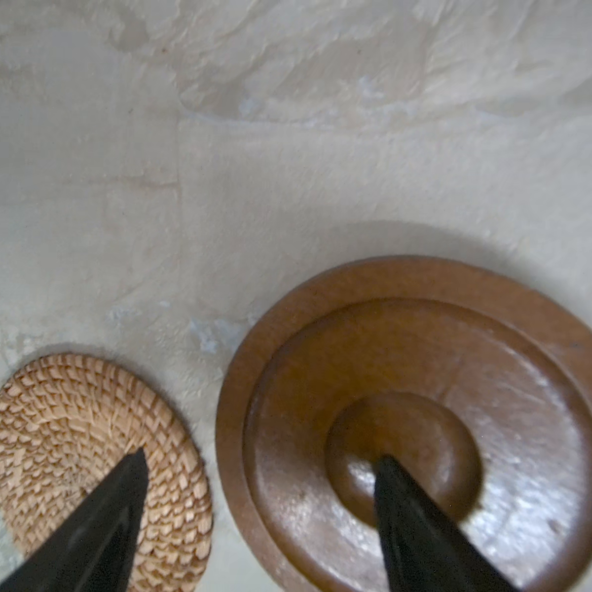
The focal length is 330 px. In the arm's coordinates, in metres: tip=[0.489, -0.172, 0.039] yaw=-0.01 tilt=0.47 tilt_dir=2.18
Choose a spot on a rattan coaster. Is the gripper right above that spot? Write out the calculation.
Rattan coaster: at (78, 412)
Going straight down, the gripper lands at: (263, 458)
Error right in the image ≈ -0.075 m
Error up in the image ≈ 0.003 m
Image right, in the arm's axes = (cos(yaw), sin(yaw)) = (cos(-0.01), sin(-0.01)) = (1.000, -0.010)
Image up, in the arm's axes = (-sin(yaw), cos(yaw)) = (0.010, 1.000)
Move = error right × image right + error up × image up = -0.075 × (1.000, -0.010) + 0.003 × (0.010, 1.000) = (-0.075, 0.004) m
Goal = tip + move = (0.489, -0.172) + (-0.075, 0.004) = (0.414, -0.168) m
Distance to move = √((-0.075)² + 0.004²) = 0.075 m
Lined up (within 0.02 m)? 0.075 ≥ 0.02, so no
